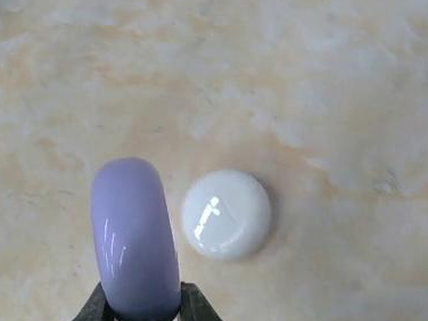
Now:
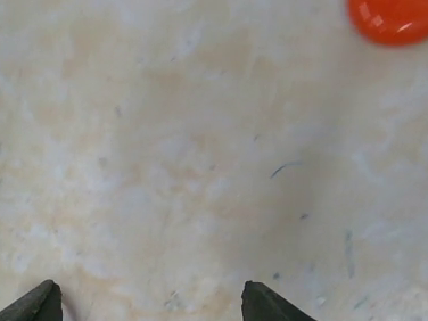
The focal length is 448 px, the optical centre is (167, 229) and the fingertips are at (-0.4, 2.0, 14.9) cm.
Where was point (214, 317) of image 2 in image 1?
out of view
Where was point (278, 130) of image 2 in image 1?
out of view
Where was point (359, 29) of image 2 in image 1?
out of view
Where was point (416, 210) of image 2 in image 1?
out of view
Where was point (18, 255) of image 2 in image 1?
[200, 116]
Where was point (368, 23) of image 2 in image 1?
out of view
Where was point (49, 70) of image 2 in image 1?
out of view
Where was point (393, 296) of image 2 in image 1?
out of view
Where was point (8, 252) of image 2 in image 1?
[190, 112]
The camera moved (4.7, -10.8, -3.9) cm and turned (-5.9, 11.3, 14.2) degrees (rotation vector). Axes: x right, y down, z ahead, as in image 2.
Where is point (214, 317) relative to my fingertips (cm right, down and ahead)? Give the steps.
In image 1: out of view, so can't triangulate
Depth ≈ 25.6 cm
Right of the camera = (x - centre x) × depth / focal length = (214 - 167) × 25.6 / 448 = 2.7 cm
Down from the camera = (y - centre y) × depth / focal length = (317 - 229) × 25.6 / 448 = 5.0 cm
Offset = (right, down, depth) - fingertips = (2.7, 5.0, 25.6) - (-0.4, 2.0, 14.9) = (3.1, 3.0, 10.7) cm
Between the fingers? no
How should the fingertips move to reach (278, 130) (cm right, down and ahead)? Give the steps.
In image 1: out of view, so can't triangulate
Depth ≈ 23.7 cm
Right of the camera = (x - centre x) × depth / focal length = (278 - 167) × 23.7 / 448 = 5.9 cm
Down from the camera = (y - centre y) × depth / focal length = (130 - 229) × 23.7 / 448 = -5.2 cm
Offset = (right, down, depth) - fingertips = (5.9, -5.2, 23.7) - (-0.4, 2.0, 14.9) = (6.3, -7.2, 8.8) cm
Between the fingers? no
